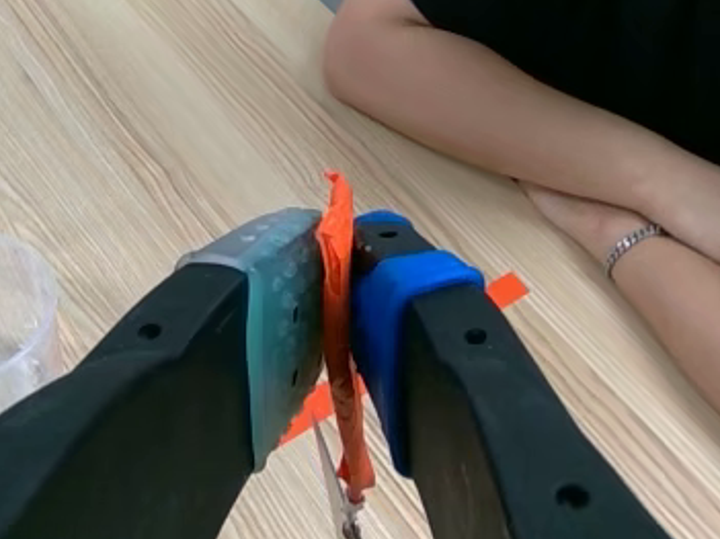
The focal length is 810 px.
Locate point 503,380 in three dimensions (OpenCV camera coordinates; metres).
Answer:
(0.015, 0.011, 0.081)

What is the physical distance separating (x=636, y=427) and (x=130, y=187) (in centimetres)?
37.4

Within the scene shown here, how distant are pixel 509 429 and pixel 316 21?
2.206 feet

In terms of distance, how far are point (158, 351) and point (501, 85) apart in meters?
0.505

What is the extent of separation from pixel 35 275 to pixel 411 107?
0.930 feet

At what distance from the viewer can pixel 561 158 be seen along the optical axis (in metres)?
0.545

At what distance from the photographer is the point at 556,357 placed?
524 mm

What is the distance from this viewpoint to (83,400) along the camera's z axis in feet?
0.250

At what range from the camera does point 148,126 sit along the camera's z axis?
0.603 m

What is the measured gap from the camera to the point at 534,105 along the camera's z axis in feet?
1.802

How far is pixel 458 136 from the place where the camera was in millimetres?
572

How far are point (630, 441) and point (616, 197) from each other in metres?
0.163

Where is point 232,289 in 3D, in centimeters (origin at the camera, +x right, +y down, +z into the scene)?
(-1.5, 0.2, 9.7)

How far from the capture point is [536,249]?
577mm

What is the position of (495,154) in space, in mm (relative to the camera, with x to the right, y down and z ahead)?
(97, -82, 567)

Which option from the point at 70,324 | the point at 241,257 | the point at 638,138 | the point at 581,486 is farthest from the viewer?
the point at 638,138

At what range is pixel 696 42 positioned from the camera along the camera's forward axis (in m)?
0.491

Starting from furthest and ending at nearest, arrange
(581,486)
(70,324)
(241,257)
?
(70,324), (241,257), (581,486)

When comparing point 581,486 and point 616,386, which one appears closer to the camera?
point 581,486

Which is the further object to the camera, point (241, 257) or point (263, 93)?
point (263, 93)

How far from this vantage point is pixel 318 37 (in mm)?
690

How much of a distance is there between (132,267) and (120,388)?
18.31 inches

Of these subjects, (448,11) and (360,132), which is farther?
(360,132)
